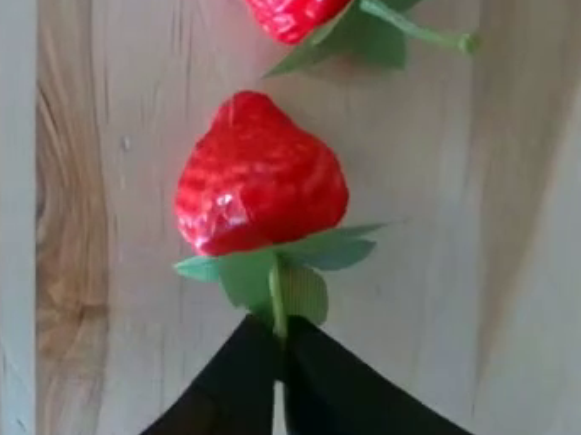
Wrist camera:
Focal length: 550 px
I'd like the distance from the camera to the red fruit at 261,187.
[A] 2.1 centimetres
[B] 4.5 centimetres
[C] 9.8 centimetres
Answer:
C
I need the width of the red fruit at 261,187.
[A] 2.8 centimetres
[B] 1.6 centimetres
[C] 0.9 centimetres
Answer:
A
